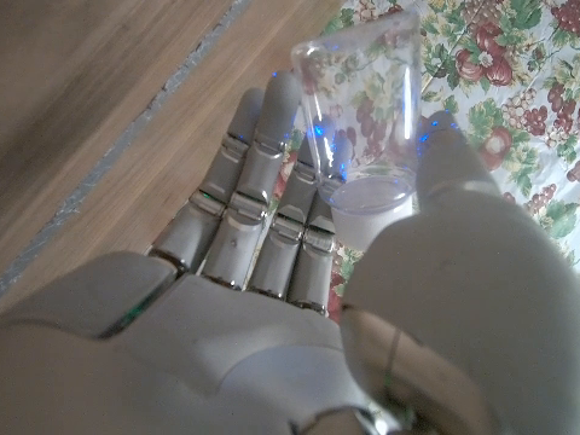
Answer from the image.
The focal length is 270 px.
1. Say the depth of the point at [180, 157]. Report lengths in cm. A rough figure will do. Write numbers in words.
thirty-three centimetres
2. Say the depth of the point at [19, 97]. Report lengths in cm. A rough figure will do. Write numbers in words.
thirteen centimetres
3. Say the depth of the point at [573, 216]. Report lengths in cm. A rough figure will do. Write numbers in words.
fifty-five centimetres
